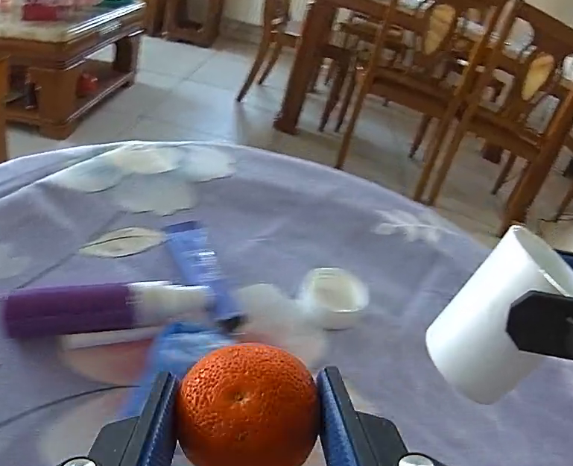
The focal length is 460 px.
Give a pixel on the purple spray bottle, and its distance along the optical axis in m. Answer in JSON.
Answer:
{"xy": [80, 309], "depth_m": 0.196}

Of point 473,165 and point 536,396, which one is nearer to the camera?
point 536,396

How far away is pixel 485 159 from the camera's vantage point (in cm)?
271.1

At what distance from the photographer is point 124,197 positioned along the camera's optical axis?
0.966 feet

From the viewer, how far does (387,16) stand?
158.1 centimetres

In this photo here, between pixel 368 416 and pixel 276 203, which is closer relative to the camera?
pixel 368 416

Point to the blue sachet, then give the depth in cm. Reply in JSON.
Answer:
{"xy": [196, 261], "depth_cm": 25.9}

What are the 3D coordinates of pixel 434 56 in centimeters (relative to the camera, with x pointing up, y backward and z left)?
(70.6, -167.8, -59.3)

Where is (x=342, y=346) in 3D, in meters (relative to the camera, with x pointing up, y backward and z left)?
(-0.061, -0.245, -0.031)

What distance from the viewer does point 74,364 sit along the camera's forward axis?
19.1 centimetres

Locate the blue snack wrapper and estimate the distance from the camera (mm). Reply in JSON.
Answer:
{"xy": [169, 358], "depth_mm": 179}

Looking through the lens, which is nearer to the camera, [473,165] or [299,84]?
[299,84]

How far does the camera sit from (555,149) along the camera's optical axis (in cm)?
177.7

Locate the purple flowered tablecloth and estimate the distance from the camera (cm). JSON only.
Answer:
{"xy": [556, 455], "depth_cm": 21.4}

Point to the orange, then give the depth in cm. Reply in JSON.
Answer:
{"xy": [246, 414], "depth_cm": 9.7}

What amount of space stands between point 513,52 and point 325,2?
0.811 m

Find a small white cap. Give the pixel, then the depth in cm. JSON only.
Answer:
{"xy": [333, 294], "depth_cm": 26.4}

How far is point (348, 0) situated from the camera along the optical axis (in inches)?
68.56

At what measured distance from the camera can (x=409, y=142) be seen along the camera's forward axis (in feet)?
8.241

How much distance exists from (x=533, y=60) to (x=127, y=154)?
5.840 feet

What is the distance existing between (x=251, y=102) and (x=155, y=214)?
2.184 meters

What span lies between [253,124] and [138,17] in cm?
78.3

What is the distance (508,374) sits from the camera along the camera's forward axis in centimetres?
12.9
